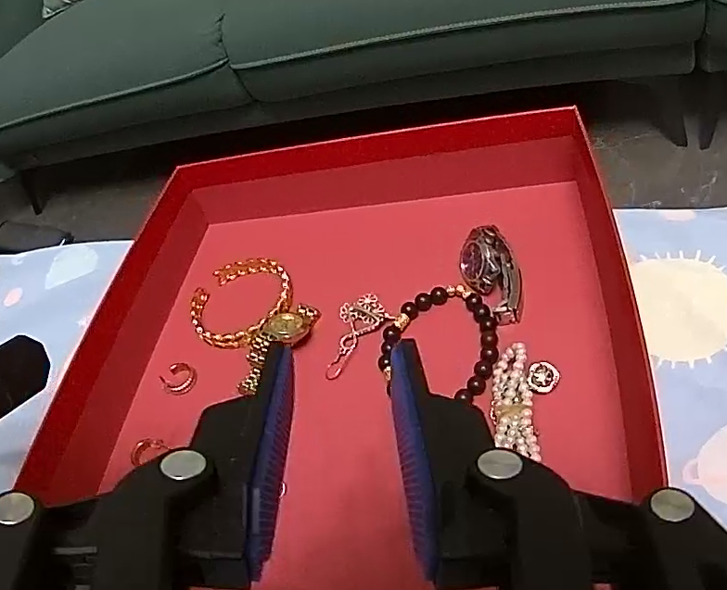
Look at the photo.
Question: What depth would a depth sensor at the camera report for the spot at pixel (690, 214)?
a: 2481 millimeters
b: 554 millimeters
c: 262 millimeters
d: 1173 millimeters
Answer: c: 262 millimeters

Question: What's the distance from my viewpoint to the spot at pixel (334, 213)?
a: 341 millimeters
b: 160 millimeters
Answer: a: 341 millimeters

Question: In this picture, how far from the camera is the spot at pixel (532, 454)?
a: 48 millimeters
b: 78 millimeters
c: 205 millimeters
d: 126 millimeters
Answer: c: 205 millimeters

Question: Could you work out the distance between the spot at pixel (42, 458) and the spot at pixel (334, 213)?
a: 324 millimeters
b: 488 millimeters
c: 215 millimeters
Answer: c: 215 millimeters

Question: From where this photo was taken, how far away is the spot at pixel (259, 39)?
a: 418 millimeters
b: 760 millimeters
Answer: b: 760 millimeters

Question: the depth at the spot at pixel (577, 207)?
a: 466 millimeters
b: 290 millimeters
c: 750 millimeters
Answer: b: 290 millimeters

